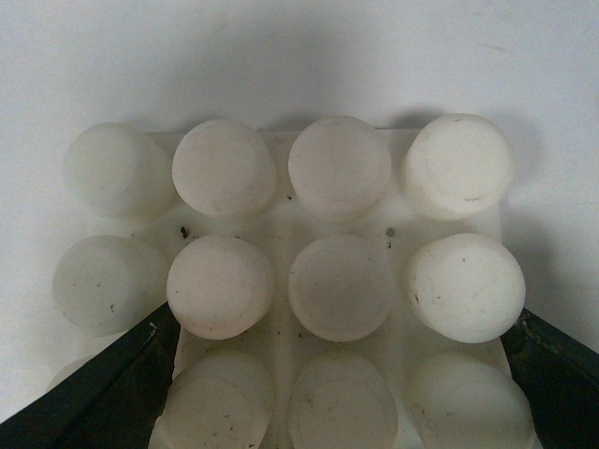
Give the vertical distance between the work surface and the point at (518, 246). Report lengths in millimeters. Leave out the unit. 0
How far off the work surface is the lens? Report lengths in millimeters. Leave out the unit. 109
